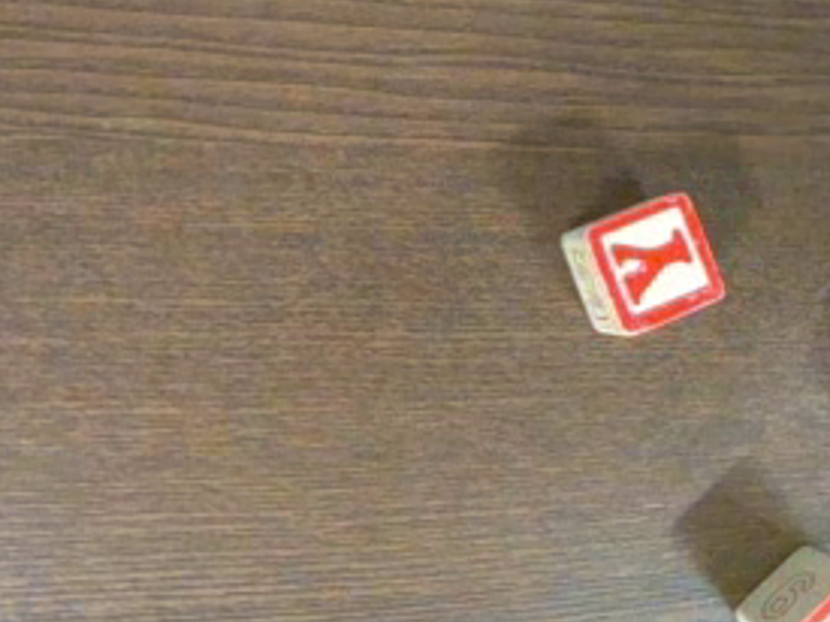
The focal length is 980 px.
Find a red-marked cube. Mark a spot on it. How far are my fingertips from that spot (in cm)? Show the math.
Where the fingertips would meet: at (465, 577), depth ≈ 9.5 cm
Red-marked cube: at (641, 261), depth ≈ 25.2 cm
Forward = object depth − fingertip depth = 25.2 − 9.5 = 15.7 cm
Right of the fingertips ≈ 4.3 cm
Down from the fingertips ≈ -2.6 cm
Distance = √(forward² + right² + down²) = √(15.7² + 4.3² + (-2.6)²) = 16.5 cm
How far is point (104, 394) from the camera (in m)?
0.266
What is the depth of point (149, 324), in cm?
26.8
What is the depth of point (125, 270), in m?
0.269
